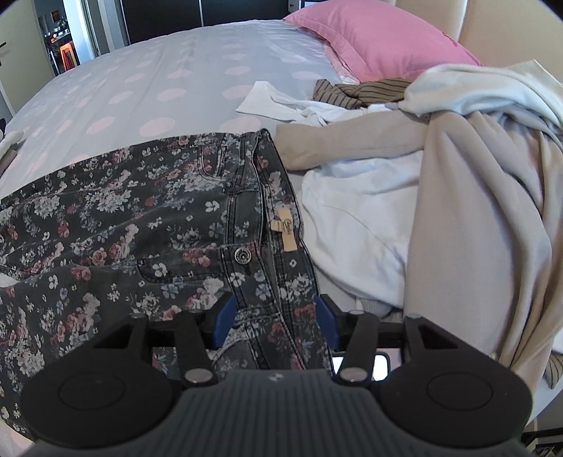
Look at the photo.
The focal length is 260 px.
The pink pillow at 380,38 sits 519 mm from the camera.
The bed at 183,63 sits 655 mm from the camera.
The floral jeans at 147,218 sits 276 mm from the camera.
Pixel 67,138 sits 450 mm from the camera.
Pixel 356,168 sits 300 mm from the camera.
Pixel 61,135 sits 462 mm from the camera.
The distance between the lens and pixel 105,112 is 501 mm.
